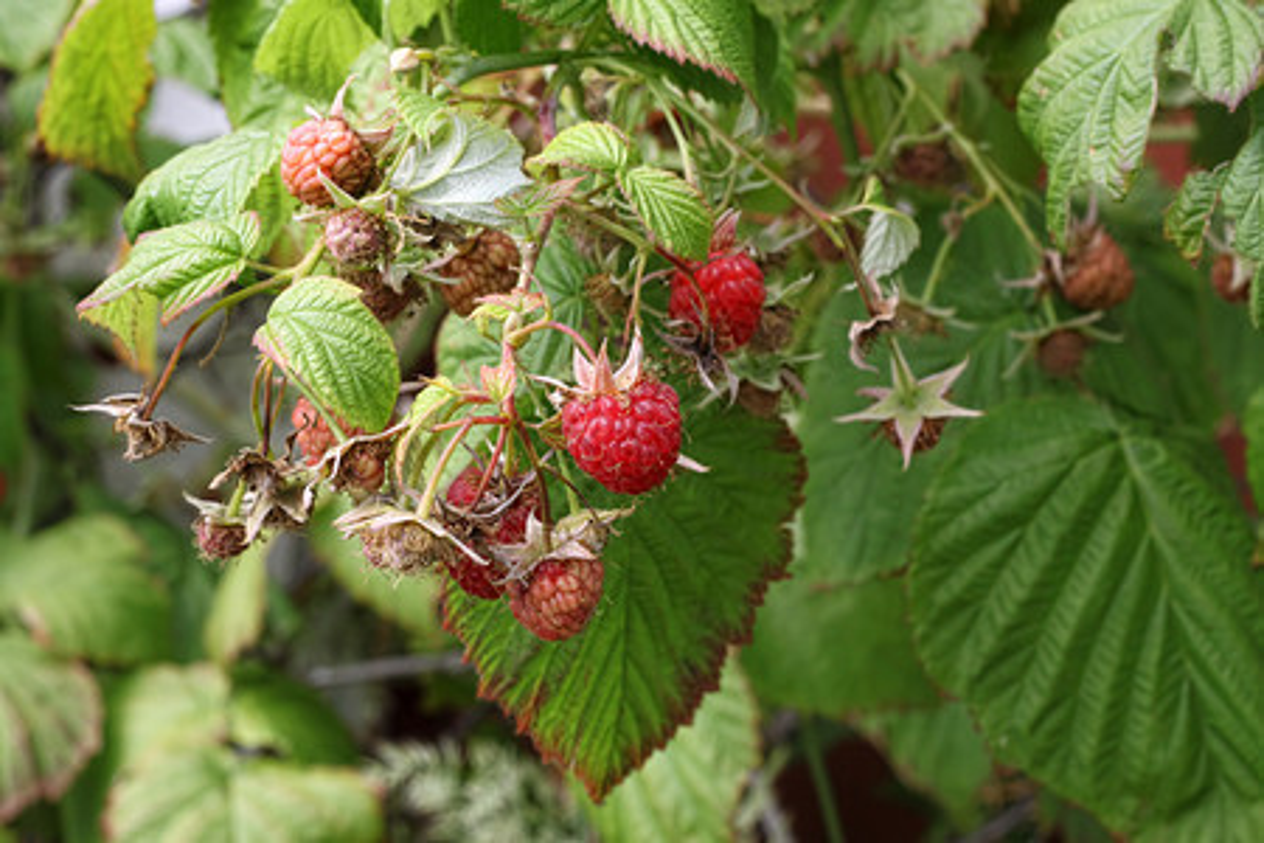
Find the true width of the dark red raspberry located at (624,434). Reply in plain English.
To fit around the dark red raspberry located at (624,434), the fingers should spread 1.7 cm.

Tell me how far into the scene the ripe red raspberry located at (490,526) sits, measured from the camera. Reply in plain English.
Relative to the camera, the ripe red raspberry located at (490,526) sits at a depth of 33.7 cm.

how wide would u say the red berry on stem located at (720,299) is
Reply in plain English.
From the image, the width of the red berry on stem located at (720,299) is estimated at 1.7 cm.

